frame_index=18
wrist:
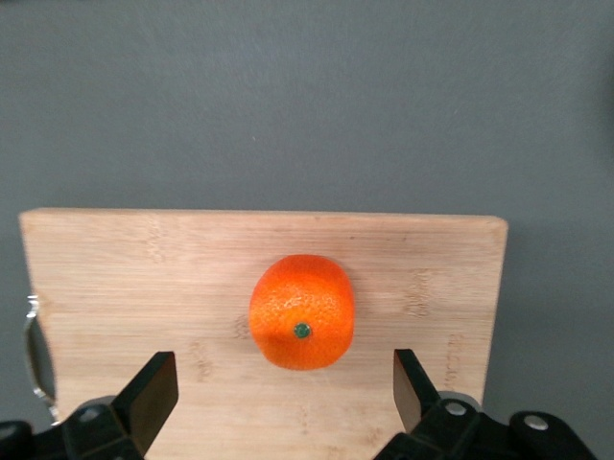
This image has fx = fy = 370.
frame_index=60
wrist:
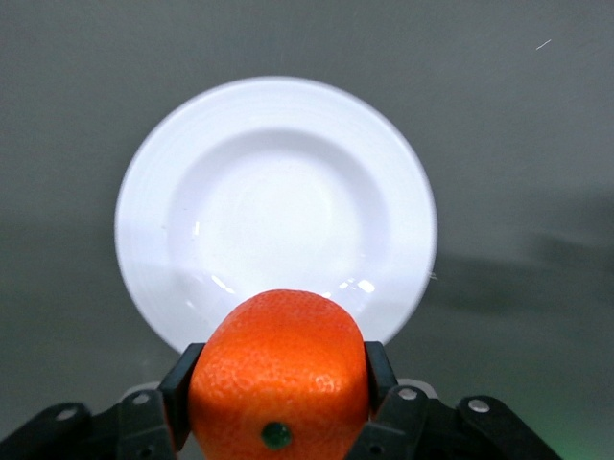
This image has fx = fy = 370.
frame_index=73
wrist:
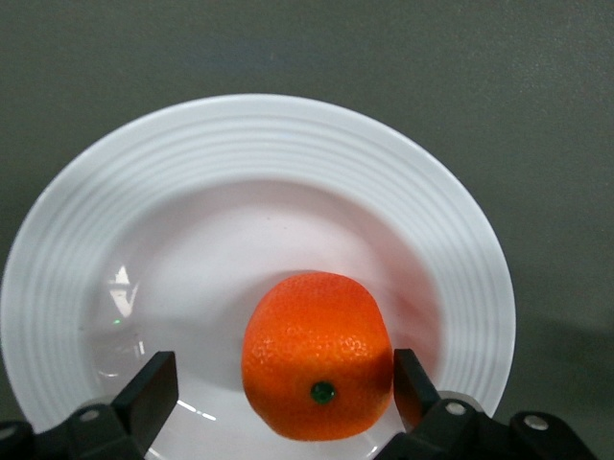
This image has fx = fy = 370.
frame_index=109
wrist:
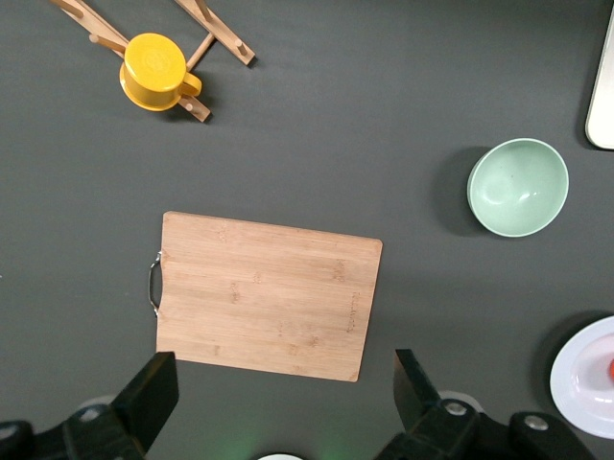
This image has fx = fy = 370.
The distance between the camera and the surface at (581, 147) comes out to 21 in.
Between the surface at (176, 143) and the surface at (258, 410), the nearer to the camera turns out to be the surface at (176, 143).
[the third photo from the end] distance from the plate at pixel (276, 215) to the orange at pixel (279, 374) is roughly 7 in
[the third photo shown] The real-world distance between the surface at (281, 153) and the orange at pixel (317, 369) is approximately 3 in.
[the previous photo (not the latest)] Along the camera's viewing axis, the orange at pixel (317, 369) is 5 in out.
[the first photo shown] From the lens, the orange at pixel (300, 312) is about 8 in away.
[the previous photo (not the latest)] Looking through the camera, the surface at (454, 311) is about 7 in away.
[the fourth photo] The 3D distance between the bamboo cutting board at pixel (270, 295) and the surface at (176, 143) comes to 11 in.
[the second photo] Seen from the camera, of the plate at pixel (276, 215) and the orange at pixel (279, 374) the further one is the plate.
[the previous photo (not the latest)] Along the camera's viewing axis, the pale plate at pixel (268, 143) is 6 in out.
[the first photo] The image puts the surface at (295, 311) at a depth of 8 in.
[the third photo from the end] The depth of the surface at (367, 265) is 12 in.
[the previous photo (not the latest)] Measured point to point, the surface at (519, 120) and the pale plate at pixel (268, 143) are 4 in apart.
